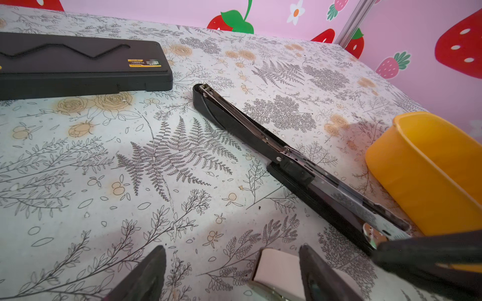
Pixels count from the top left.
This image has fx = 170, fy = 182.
What's the remaining forward stroke to the yellow bin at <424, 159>? about 4.1 inches
What's the remaining forward stroke to the black case at <51, 66>? about 5.9 inches
Lining up with the yellow bin — what's the left/right and up/down move for the gripper? right 8.4 inches, then up 0.1 inches
In the left-right direction, how far is the black case at <51, 66> from the fingers? left 7.9 inches
by how far is the black case at <51, 66> above or below the gripper axis in the wrist cam image up 3.5 inches
